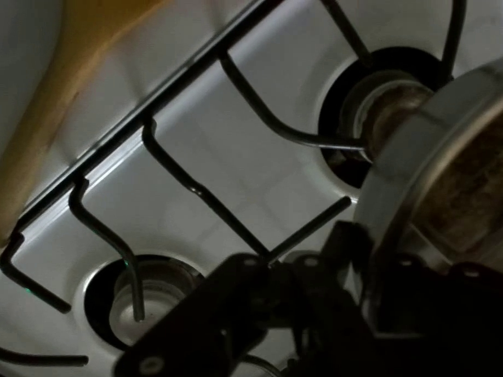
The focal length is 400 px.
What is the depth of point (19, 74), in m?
0.209
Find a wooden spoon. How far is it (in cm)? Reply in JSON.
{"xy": [97, 21], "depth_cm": 19.1}
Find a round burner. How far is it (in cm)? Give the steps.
Position in the image: (377, 95)
Endpoints: (326, 161), (414, 48)
Apparent size = √((414 − 326)² + (161 − 48)²) = 143 px
True size ≈ 9.1 cm
Distance = focal length × true size ÷ apparent size = 400 × 9.1 ÷ 143 = 25.5 cm
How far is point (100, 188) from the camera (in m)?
0.265
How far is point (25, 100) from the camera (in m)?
0.215
